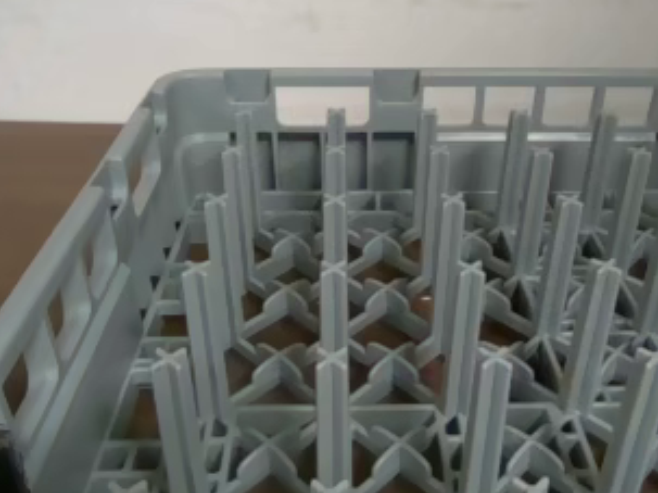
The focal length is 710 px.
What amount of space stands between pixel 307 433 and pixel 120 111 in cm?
43.2

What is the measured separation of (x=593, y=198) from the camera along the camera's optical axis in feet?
1.447

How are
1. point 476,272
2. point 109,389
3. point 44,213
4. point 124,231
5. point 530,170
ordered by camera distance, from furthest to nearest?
point 44,213
point 530,170
point 124,231
point 109,389
point 476,272

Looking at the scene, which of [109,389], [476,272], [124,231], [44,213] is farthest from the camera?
[44,213]

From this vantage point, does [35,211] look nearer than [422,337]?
No

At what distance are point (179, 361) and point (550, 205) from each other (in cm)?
30.3

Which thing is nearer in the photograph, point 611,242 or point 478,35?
point 611,242

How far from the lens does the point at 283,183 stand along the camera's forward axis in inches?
18.50

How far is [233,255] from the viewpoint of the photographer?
1.229ft

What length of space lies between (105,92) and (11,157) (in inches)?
3.92

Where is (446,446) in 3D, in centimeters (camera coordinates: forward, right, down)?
(29.6, 4.9, 8.3)

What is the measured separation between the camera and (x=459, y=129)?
480 millimetres

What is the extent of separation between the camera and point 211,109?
0.456 m

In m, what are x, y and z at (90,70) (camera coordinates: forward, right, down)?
(0.622, -0.209, -0.155)

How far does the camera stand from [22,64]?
0.624 m

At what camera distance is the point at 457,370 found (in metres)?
0.302

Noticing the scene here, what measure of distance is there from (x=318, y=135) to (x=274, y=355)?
0.177 metres

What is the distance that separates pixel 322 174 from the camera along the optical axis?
1.525ft

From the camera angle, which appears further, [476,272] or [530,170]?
[530,170]

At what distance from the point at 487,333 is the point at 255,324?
12.2cm

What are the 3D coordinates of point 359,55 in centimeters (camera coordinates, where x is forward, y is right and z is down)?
(59.1, 2.6, -16.2)

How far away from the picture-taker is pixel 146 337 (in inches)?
13.97

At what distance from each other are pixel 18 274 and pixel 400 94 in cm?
26.8
